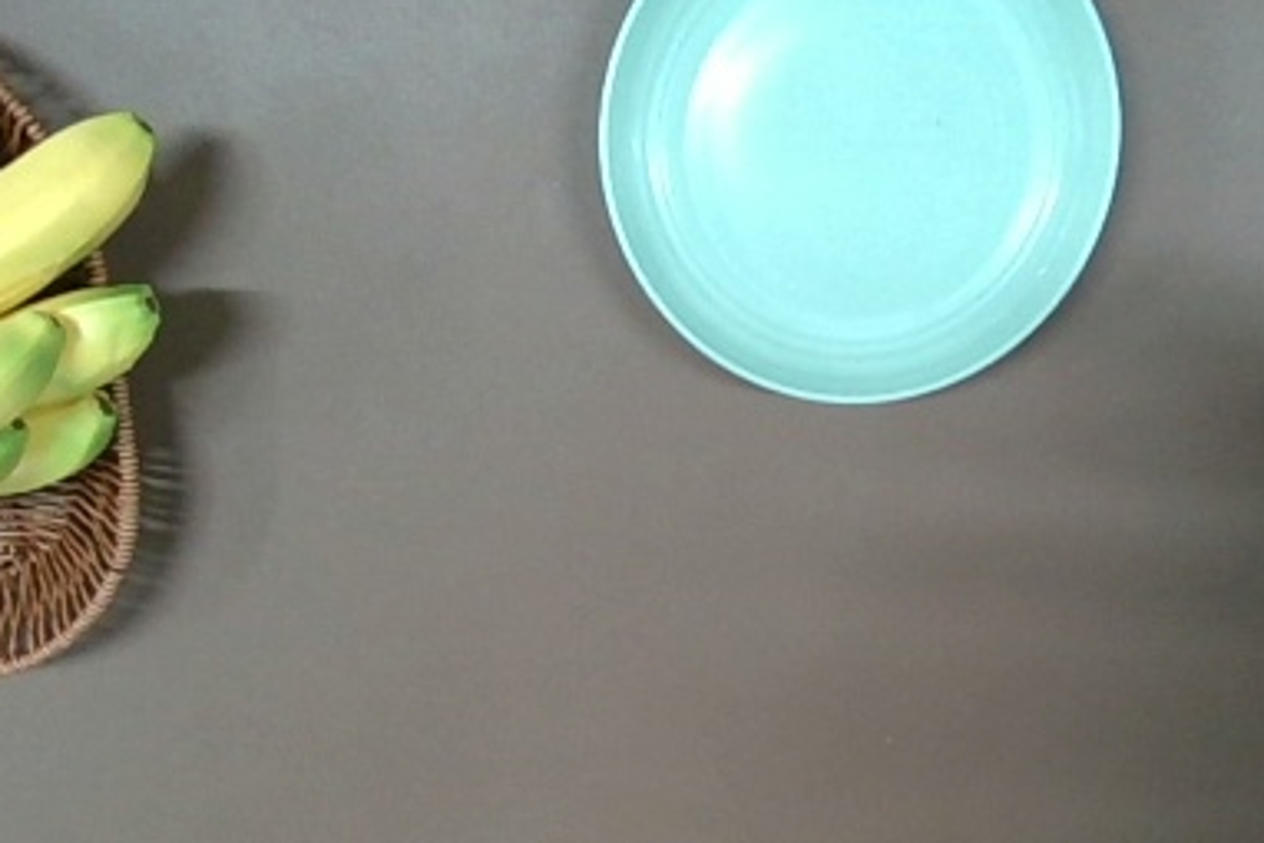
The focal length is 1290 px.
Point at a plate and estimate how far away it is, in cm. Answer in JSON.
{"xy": [861, 104], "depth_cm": 50.4}
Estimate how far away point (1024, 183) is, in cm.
50.8
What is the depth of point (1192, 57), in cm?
49.9
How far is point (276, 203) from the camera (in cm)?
52.5
